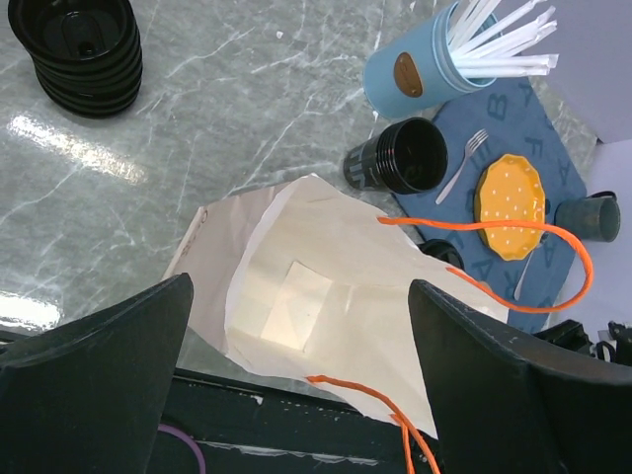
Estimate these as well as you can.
<question>Hey, is the blue straw cup located at <411, 76> within 67 cm of your fingertips right now?</question>
<answer>yep</answer>
<question>With 54 cm more along my pointing direction, would I still be short of the lidless black cup located at <382, 165>?</question>
<answer>nope</answer>
<question>How far is the lidless black cup located at <382, 165> laterally from where the fingertips are? [centimetres]</question>
<answer>Best guess: 8.3 cm to the right.</answer>
